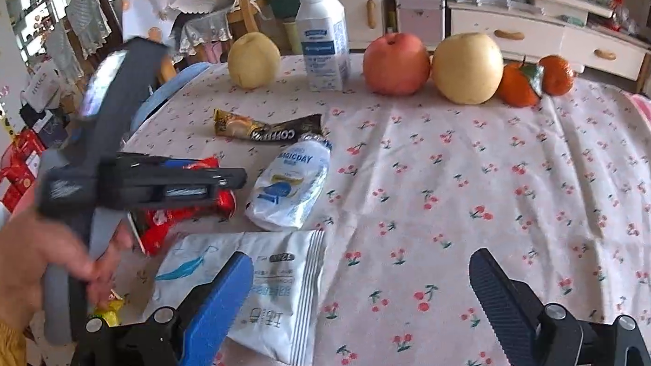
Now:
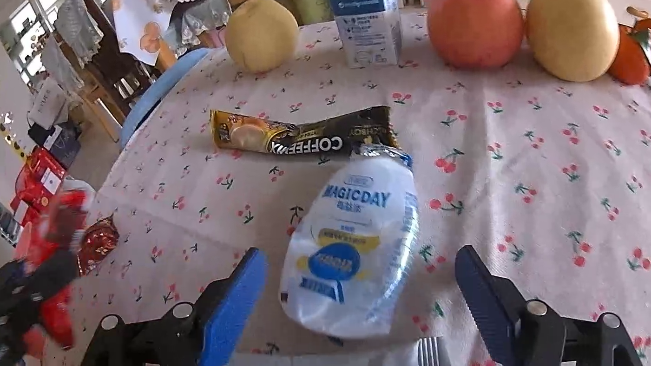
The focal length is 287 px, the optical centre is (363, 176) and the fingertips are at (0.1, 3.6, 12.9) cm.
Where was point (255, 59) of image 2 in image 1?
[247, 79]
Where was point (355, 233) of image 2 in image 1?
[291, 177]
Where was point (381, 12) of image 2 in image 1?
[332, 55]
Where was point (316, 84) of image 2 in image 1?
[287, 100]
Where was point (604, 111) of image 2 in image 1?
[482, 123]
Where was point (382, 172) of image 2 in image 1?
[310, 147]
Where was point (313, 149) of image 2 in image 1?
[277, 138]
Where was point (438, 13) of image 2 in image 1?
[367, 58]
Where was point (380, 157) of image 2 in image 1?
[311, 140]
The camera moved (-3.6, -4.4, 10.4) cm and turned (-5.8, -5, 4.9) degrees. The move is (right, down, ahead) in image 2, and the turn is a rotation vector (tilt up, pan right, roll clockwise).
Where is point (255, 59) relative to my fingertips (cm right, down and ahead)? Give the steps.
Same point in image 1: (247, 79)
Lens distortion: too large to triangulate
Depth ≈ 24.7 cm
Right of the camera ≈ -10.4 cm
Down from the camera ≈ -11.3 cm
From the fingertips = (right, down, depth) - fingertips = (-10.4, -11.3, 24.7) - (0.1, 3.6, 12.9) = (-10.5, -14.9, 11.8) cm
If I closed now, would that point be between the fingertips? no
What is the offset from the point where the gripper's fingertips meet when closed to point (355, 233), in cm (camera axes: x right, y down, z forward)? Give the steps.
Same point in image 1: (291, 177)
Lens distortion: small
Without the rotation = (291, 177) rotated by (5.8, 5, -4.9) degrees = (316, 153)
Shift in y = 153 - 233 = -80 px
Pixels from centre = 153 - 176 = -23 px
Depth = (focal length · move down - pixels from centre · move ahead) / shift = (287 · (-4.4) - (-23) · 10.4) / (-80) = (-1262.8 - (-239.2)) / (-80) = -1023.6 / (-80) = 12.8 cm
Right of the camera = (x - centre x) · depth / focal length = (355 - 363) · 12.8 / 287 = -0.4 cm
Down from the camera = (y - centre y) · depth / focal length = (233 - 176) · 12.8 / 287 = 2.5 cm
From the fingertips = (right, down, depth) - fingertips = (-0.4, 2.5, 12.8) - (0.1, 3.6, 12.9) = (-0.5, -1.1, -0.1) cm
If I closed now, would that point be between the fingertips? maybe
